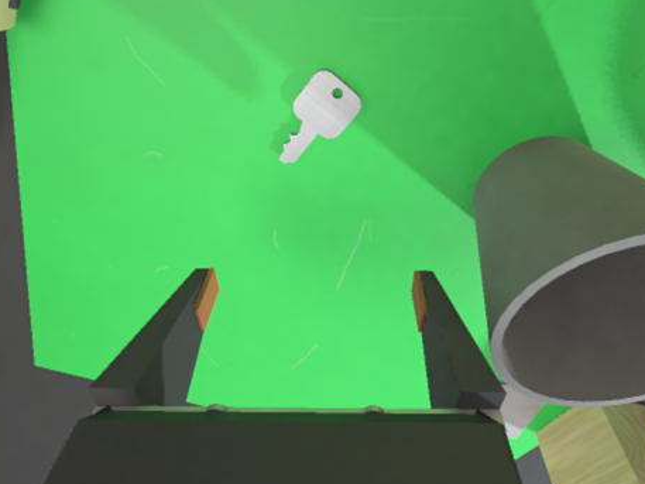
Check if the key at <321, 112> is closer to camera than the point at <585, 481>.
yep
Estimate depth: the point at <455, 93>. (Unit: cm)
14.3 cm
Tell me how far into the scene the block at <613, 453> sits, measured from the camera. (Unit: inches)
8.8 in
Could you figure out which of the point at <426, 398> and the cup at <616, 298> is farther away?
the point at <426, 398>
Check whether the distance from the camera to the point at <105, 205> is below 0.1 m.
nope
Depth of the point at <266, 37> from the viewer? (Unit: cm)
13.8 cm
